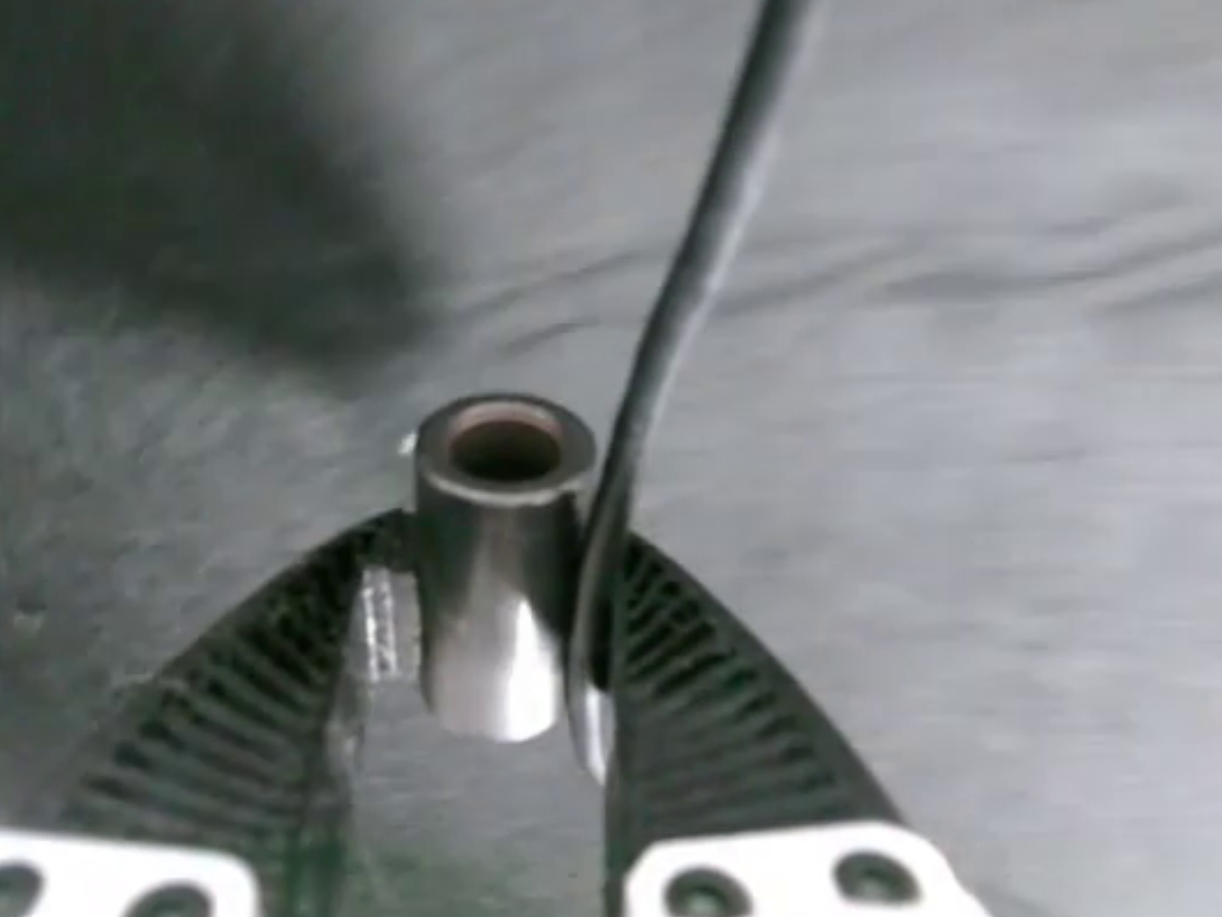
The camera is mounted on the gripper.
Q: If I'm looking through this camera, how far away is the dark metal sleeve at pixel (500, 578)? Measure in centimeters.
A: 11.0 centimeters
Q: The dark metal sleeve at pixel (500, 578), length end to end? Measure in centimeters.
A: 4.1 centimeters
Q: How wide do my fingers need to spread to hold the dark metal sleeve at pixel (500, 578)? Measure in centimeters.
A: 1.8 centimeters
